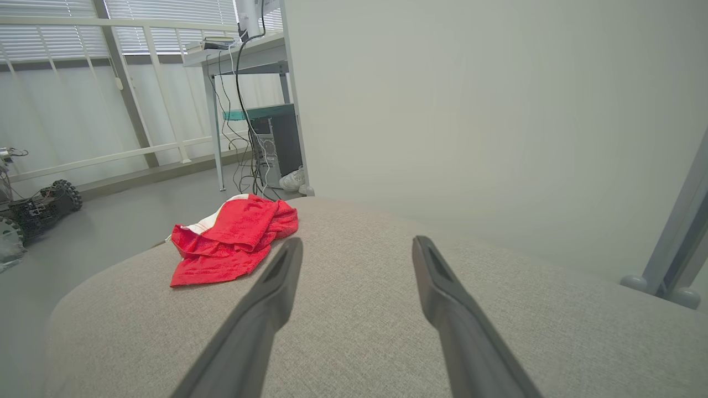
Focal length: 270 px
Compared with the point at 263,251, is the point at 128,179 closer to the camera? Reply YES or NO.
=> NO
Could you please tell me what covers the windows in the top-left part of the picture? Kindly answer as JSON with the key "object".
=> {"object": "blinds"}
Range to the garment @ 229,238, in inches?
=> approx. 14.3 in
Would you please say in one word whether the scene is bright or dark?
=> Bright
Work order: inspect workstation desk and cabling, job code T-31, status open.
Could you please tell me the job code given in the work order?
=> The job code in the work order is T-31.
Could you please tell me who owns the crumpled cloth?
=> Can't tell from the photo.
